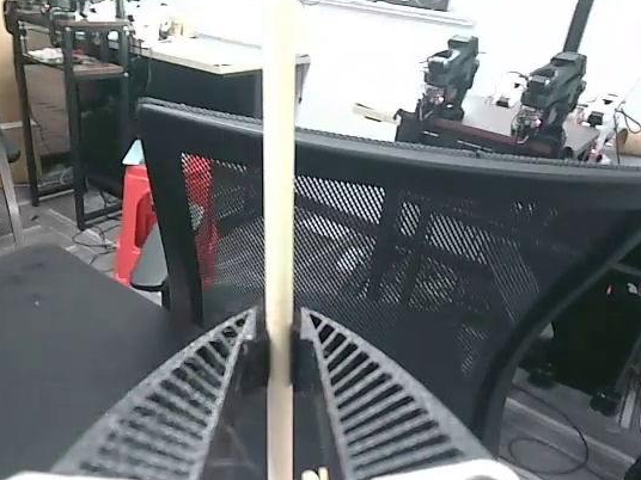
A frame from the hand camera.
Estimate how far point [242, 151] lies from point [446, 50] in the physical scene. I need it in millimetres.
It's about 861 mm.

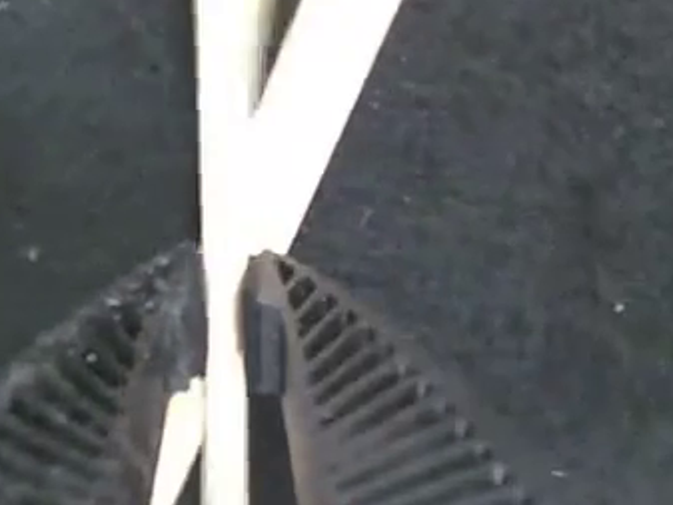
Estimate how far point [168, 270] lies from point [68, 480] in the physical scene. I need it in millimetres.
It's about 34 mm.

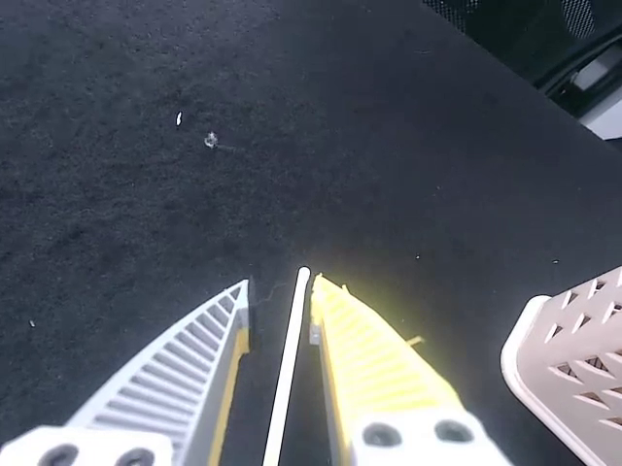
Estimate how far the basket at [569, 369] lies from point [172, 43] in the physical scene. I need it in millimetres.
It's about 263 mm.

